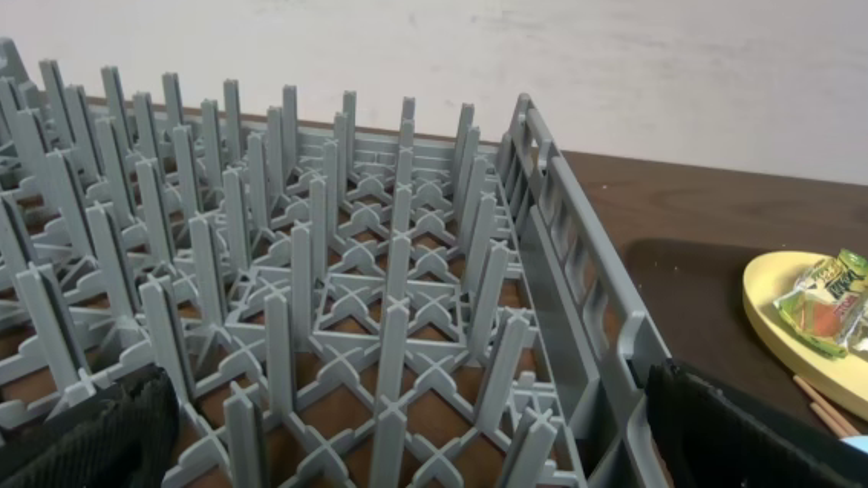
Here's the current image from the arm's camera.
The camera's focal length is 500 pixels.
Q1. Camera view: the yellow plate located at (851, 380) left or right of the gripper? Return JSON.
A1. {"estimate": "right"}

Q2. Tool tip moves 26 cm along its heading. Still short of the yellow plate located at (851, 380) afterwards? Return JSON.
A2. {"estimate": false}

